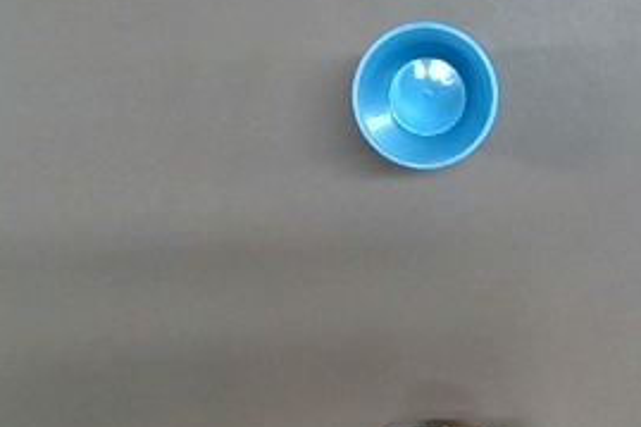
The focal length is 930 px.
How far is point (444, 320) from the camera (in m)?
0.650
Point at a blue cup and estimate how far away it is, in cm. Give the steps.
Pixel: (422, 87)
Endpoints: (353, 95), (499, 95)
Apparent span = 499 - 353 = 146 px
Real span ~ 9.5 cm
Depth = focal length * real span / apparent span = 930 * 9.5 / 146 = 60.5 cm
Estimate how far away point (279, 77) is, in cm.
63.1
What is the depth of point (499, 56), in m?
0.627
